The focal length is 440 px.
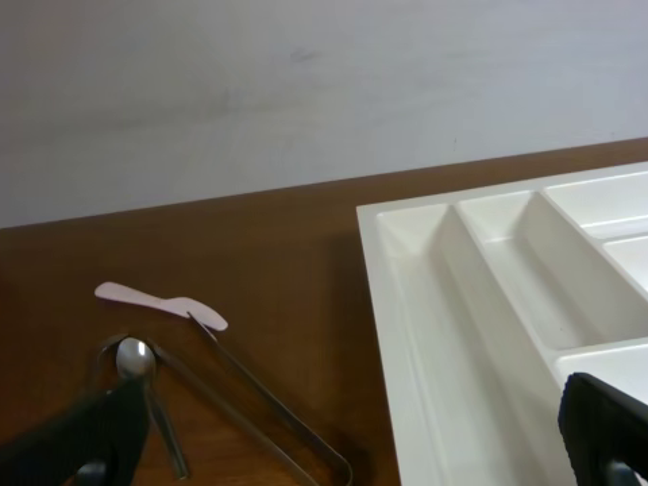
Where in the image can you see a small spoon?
(138, 371)

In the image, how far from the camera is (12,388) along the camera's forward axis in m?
0.380

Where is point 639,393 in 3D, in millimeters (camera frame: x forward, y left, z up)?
(244, -187, -90)

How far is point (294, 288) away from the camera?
42.6 cm

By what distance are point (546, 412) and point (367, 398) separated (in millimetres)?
115

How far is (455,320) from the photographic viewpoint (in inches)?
13.70

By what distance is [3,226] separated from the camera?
0.684 metres

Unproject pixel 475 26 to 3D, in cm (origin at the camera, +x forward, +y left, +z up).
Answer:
(52.3, -18.7, 26.6)

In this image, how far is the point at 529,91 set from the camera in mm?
555

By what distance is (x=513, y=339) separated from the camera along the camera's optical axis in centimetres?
27.8

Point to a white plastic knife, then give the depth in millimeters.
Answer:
[161,303], 441 millimeters

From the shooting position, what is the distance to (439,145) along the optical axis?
1.956ft

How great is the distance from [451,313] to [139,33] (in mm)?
492

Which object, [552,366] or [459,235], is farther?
[459,235]

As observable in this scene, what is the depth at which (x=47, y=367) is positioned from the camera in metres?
0.393

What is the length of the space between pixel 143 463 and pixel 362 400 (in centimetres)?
14.9

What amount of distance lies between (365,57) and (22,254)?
1.684 ft

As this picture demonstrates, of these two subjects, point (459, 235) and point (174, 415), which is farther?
point (459, 235)

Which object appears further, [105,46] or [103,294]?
[105,46]
